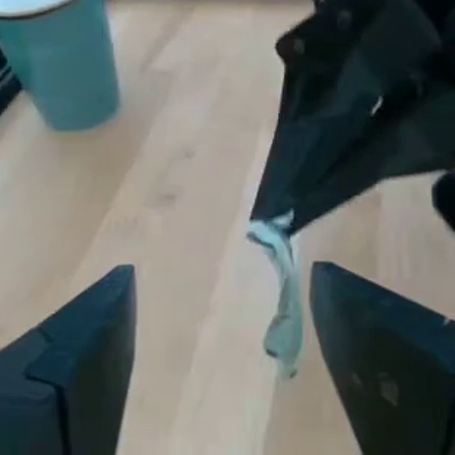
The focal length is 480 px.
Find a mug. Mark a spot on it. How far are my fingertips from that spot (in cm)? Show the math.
Where the fingertips would meet: at (220, 278), depth: about 11.0 cm
Mug: at (43, 5), depth: about 33.3 cm
Forward = object depth - fingertip depth = 33.3 - 11.0 = 22.3 cm
Right of the fingertips: about -10.3 cm
Down from the fingertips: about -15.2 cm
Total distance = sqrt(forward^2 + right^2 + down^2) = sqrt(22.3^2 + (-10.3)^2 + (-15.2)^2) = 28.9 cm
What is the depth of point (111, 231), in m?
0.34
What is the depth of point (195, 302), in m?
0.29
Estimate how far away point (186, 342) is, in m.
0.27
